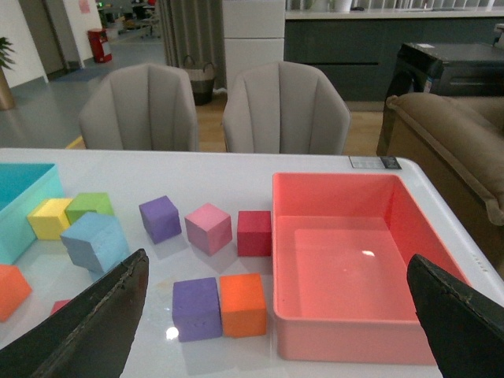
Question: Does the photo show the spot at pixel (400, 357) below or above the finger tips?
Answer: The spot at pixel (400, 357) appears below the finger tips in the photo.

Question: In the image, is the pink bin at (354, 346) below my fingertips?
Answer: Yes.

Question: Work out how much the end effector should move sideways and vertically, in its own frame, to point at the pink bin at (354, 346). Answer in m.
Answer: It's 0.117 metres to the right and 0.284 metres down in the gripper's frame.

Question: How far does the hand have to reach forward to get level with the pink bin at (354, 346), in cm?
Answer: The pink bin at (354, 346): 16.0 centimetres.

